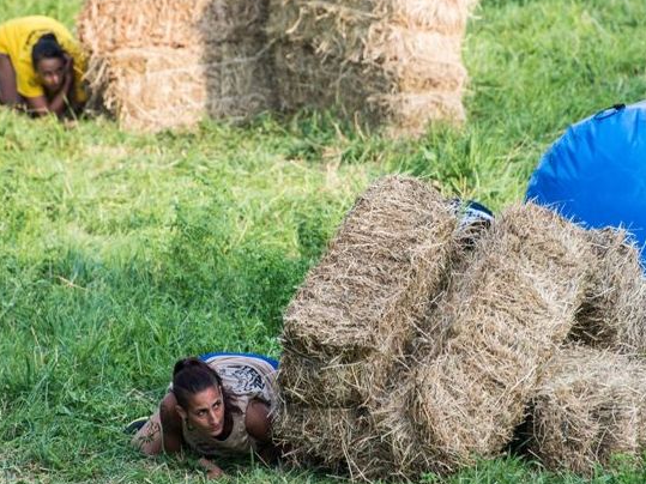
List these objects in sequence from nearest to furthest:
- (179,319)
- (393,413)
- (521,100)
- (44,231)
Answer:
(393,413), (179,319), (44,231), (521,100)

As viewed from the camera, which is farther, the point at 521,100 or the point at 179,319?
the point at 521,100

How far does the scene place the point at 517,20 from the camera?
27508 millimetres

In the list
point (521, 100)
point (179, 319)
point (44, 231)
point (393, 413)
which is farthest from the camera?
point (521, 100)

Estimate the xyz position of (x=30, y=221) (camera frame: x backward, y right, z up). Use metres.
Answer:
(-18.73, -2.16, 0.16)

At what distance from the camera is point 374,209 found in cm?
1247

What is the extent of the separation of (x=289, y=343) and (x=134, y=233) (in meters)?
7.21

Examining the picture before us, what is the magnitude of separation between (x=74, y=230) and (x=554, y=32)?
9047 millimetres

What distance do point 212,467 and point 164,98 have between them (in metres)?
12.9

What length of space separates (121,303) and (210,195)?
3460 millimetres

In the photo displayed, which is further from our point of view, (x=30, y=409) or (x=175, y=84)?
(x=175, y=84)

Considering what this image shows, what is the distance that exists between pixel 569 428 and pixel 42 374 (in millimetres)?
3632

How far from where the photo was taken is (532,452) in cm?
1162

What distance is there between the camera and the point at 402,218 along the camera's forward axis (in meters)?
12.3

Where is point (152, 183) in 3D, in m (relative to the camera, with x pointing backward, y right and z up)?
(-20.95, -1.41, 0.48)

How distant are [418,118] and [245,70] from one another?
9.37ft

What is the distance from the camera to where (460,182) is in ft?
65.7

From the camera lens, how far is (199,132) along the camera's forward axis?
24.3 metres

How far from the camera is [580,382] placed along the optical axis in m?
11.6

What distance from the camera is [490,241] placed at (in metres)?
12.4

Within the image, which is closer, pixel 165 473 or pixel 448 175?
pixel 165 473

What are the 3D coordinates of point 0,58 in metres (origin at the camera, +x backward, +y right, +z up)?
(-25.11, -3.20, 1.82)

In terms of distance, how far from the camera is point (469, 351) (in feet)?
37.1
